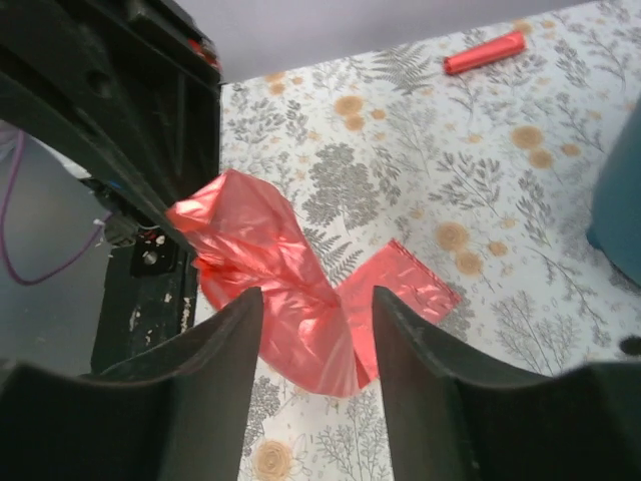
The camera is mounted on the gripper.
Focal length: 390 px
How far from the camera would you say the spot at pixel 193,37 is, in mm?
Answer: About 175 millimeters from the camera.
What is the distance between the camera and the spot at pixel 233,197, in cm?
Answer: Looks like 16.0 centimeters.
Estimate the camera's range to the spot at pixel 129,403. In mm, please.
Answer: 47 millimeters or so.
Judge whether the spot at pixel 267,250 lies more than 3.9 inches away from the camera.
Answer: yes
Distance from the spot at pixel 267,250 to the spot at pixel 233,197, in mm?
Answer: Straight line: 26 millimeters.
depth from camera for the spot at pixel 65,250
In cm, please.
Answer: Close to 62.0 centimeters.
